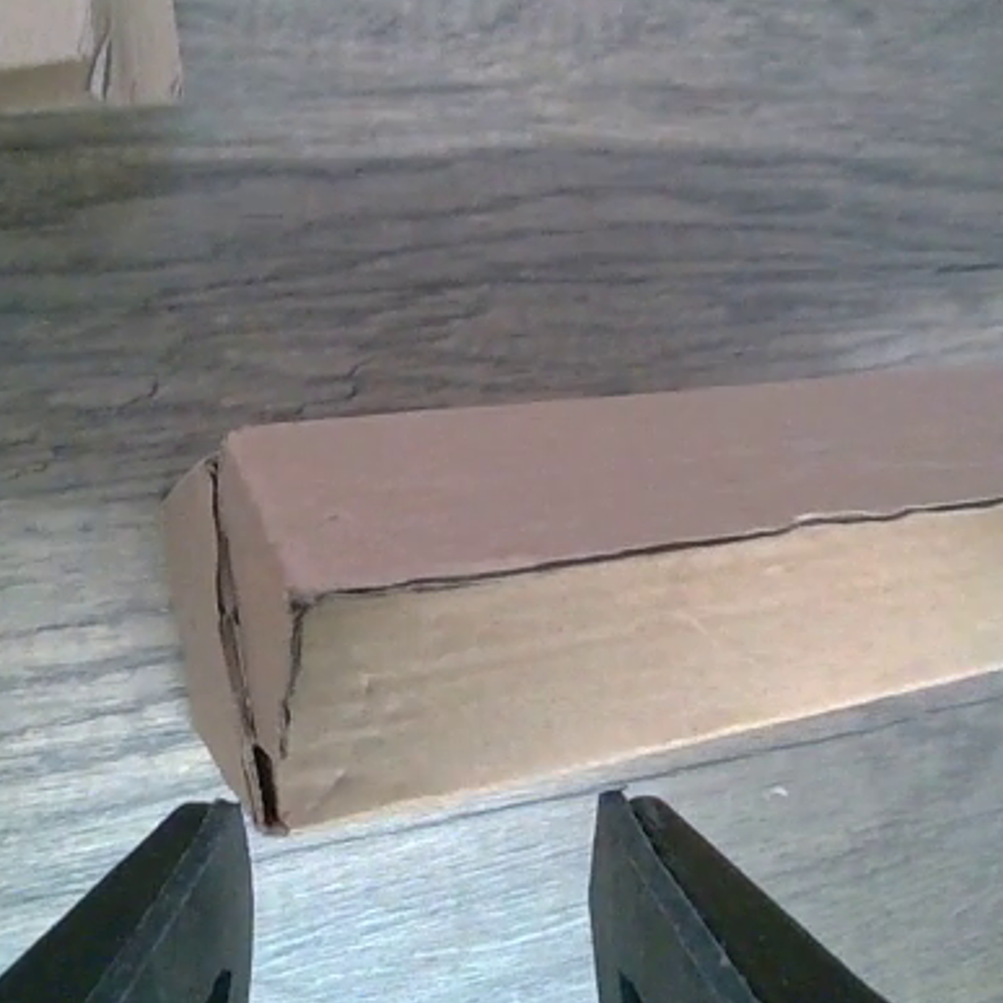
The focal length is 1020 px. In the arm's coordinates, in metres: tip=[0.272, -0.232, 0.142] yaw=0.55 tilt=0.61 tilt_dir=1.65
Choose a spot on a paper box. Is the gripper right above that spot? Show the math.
Paper box: pixel (382, 581)
Spot straight below the gripper: (345, 794)
Gap right in the picture ≈ 0.000 m
Gap up in the picture ≈ 0.026 m
Picture right, in the arm's axes = (cos(yaw), sin(yaw)) = (cos(0.55), sin(0.55)) = (0.853, 0.523)
Picture up, in the arm's axes = (-sin(yaw), cos(yaw)) = (-0.523, 0.853)
Move = gap right × picture right + gap up × picture up = 0.000 × (0.853, 0.523) + 0.026 × (-0.523, 0.853) = (-0.014, 0.022) m
Target = tip + move = (0.272, -0.232) + (-0.014, 0.022) = (0.258, -0.210) m
Length of the move = √((-0.014)² + 0.022²) = 0.026 m
Lined up (within 0.02 m)? 0.026 ≥ 0.02, so no
